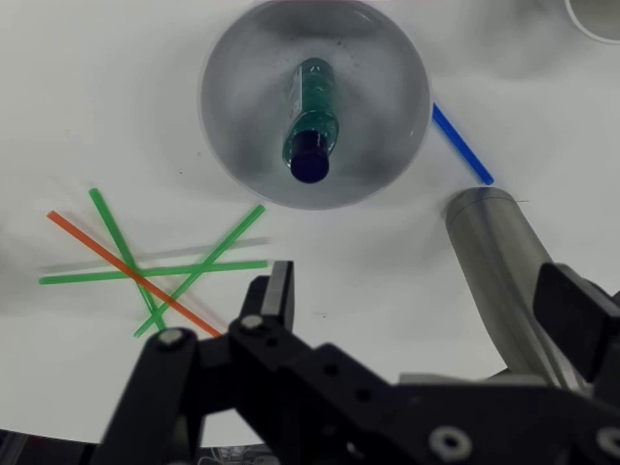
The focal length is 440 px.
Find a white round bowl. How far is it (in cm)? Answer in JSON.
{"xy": [380, 116], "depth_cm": 35.2}
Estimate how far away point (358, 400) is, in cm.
8.5
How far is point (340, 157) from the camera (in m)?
0.367
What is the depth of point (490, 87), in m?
0.369
